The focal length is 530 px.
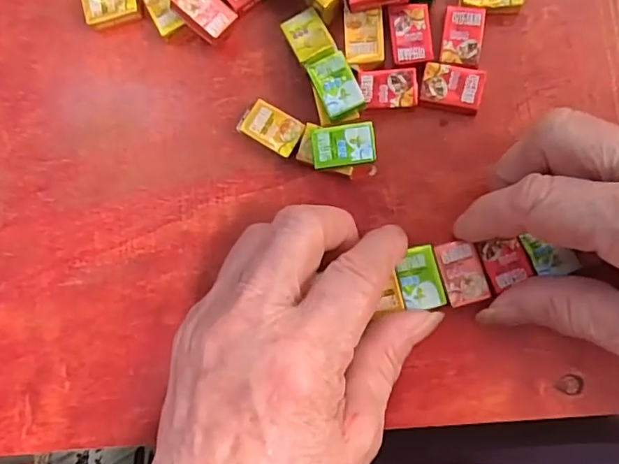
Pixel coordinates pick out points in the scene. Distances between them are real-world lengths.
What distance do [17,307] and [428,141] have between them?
0.654ft

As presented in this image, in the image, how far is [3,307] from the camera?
0.807ft

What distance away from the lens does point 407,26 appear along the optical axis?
8.87 inches

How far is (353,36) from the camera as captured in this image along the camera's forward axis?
0.228 m

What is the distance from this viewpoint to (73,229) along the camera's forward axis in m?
0.244

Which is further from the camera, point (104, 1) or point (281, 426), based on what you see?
point (104, 1)

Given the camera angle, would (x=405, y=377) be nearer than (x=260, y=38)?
Yes

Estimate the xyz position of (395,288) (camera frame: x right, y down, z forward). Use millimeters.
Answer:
(35, 23, 216)

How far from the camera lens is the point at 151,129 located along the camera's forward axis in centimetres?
24.7

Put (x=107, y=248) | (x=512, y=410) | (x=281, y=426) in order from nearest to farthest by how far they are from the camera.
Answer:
(x=281, y=426) < (x=512, y=410) < (x=107, y=248)

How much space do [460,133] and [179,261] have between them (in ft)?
0.438

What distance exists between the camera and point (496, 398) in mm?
214

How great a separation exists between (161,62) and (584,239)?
0.635ft

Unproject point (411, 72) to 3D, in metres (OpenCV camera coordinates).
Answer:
(0.043, -0.067, 0.223)

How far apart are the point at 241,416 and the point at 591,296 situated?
0.124 meters

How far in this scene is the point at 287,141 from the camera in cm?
22.7

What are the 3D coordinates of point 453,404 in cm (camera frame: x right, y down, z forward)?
(5.8, 7.0, 21.6)

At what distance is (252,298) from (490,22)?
0.518 ft

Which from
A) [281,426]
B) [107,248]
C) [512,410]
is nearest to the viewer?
[281,426]

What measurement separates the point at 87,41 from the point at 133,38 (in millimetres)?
22

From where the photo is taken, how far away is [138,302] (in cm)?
23.7

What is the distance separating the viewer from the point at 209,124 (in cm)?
24.1

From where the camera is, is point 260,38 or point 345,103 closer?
point 345,103
